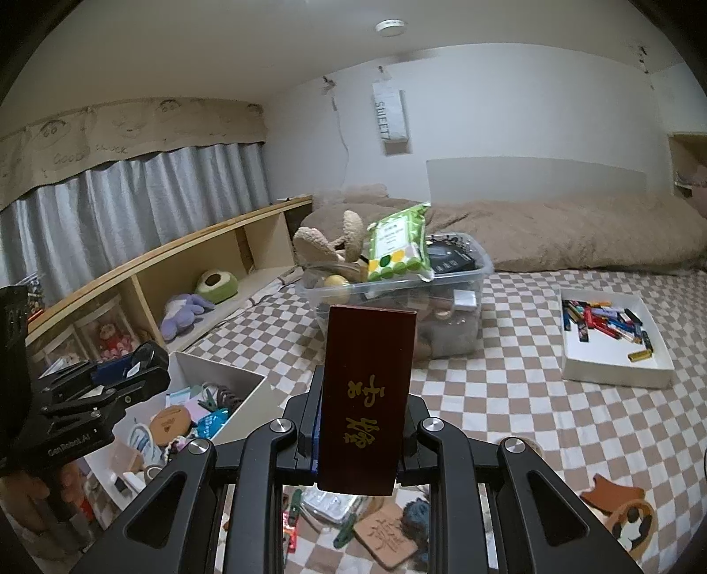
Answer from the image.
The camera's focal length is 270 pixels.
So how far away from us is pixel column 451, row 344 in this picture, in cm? 53.7 centimetres
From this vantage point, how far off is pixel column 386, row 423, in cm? 7.1 centimetres
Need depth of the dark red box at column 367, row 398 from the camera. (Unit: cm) 7.2 centimetres
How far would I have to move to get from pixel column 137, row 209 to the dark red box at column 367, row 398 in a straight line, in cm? 112.7 centimetres
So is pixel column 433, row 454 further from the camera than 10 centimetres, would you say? No
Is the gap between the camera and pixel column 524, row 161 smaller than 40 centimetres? No
